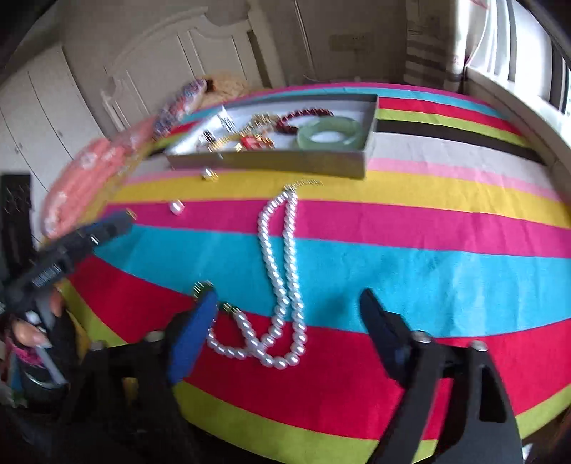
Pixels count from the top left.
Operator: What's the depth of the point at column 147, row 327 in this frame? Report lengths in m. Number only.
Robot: 0.156
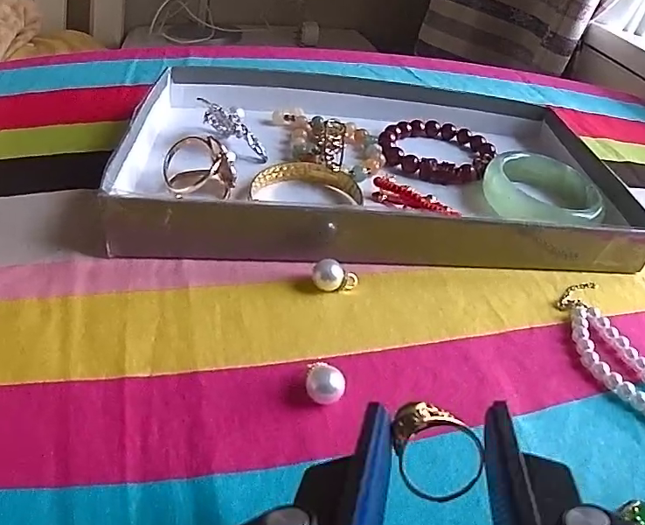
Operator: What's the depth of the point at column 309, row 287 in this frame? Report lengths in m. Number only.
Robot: 0.238
